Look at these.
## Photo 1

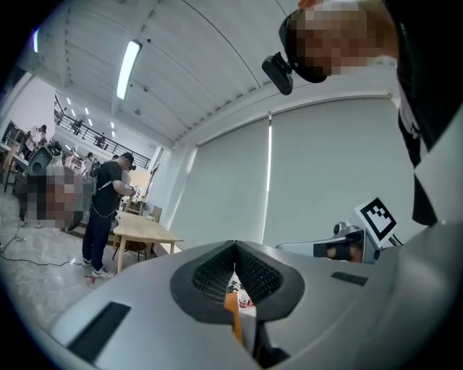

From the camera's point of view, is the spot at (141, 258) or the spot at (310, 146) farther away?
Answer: The spot at (141, 258).
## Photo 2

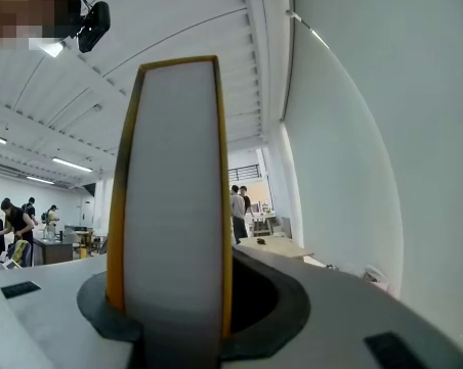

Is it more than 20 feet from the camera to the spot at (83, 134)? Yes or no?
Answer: No.
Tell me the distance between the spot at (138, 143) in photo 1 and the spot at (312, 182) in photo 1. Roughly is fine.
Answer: About 27 feet.
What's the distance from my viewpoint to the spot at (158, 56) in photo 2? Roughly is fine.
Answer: About 4 feet.
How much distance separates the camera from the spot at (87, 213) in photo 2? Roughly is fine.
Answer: About 13 feet.
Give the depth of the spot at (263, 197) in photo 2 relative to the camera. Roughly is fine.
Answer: About 19 feet.
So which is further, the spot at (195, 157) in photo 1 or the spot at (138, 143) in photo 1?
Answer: The spot at (138, 143) in photo 1.
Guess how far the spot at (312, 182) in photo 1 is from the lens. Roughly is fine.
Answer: About 3 feet.
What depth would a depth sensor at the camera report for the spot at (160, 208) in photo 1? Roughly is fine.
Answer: About 7 feet.
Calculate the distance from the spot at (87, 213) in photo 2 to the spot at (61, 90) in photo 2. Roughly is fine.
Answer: About 16 feet.
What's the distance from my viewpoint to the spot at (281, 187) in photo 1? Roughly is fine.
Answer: About 3 feet.
